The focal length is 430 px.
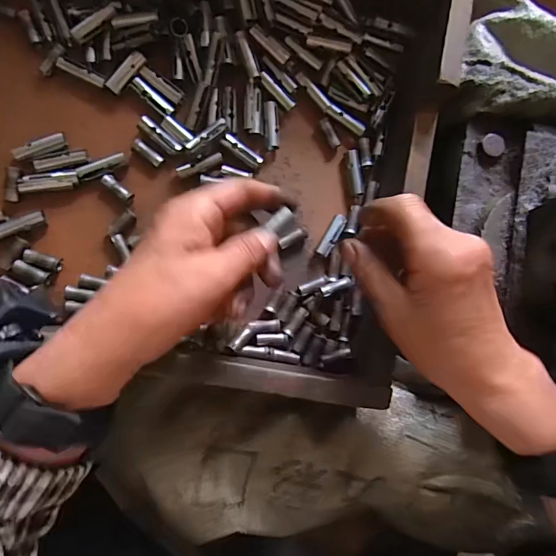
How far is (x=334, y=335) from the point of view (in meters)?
0.346

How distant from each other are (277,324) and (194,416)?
9.4 centimetres

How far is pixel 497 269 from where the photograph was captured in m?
0.328

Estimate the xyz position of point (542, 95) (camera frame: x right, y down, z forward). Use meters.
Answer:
(0.203, -0.140, 0.328)

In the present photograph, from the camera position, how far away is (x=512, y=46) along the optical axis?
34.3 centimetres

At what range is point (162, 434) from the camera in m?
0.315

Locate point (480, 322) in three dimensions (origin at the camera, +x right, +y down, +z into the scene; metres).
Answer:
(0.110, 0.024, 0.232)

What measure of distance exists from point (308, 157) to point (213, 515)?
29.4 cm

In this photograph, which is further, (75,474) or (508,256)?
(508,256)

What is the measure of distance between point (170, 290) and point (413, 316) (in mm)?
136

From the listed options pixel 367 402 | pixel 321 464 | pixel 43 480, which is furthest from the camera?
pixel 321 464

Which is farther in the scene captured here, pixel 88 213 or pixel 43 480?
pixel 88 213

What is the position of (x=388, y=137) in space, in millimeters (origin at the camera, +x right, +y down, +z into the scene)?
(91, -117, 355)

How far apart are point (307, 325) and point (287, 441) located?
0.306ft

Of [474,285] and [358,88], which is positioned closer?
[474,285]

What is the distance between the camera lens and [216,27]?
1.086 feet

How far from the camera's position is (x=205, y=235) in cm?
22.9

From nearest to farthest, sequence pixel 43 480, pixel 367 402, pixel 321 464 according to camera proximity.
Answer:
pixel 43 480, pixel 367 402, pixel 321 464

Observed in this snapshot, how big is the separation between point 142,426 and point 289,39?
0.322 metres

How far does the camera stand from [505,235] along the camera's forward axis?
329 millimetres

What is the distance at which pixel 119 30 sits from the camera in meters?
0.320

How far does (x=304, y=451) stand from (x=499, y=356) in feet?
0.561

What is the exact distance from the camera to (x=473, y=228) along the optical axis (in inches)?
13.20
